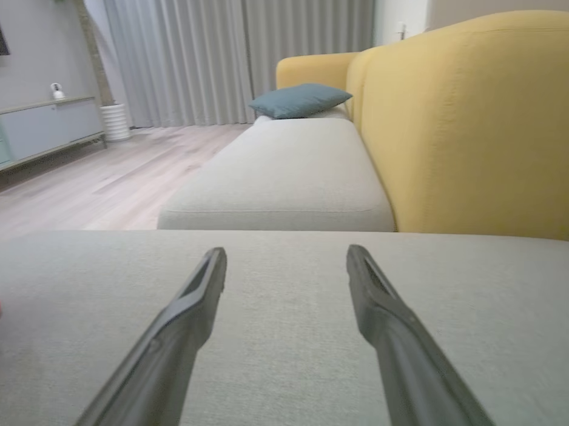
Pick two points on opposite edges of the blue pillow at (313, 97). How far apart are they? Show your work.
Actual span ≈ 53.1 cm
Endpoints: (256, 110), (345, 91)
Span in the image = √((345 - 256)² + (110 - 91)²) = 91 px
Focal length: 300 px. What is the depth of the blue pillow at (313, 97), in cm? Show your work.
Distance from the camera = focal length · actual span / span in the image = 300 · 53.1 / 91 = 175.1 cm
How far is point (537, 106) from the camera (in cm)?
44.0
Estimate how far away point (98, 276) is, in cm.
40.5
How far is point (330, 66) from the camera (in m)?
2.57
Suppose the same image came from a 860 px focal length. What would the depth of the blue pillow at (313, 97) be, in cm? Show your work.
Distance from the camera = focal length · actual span / span in the image = 860 · 53.1 / 91 = 501.8 cm
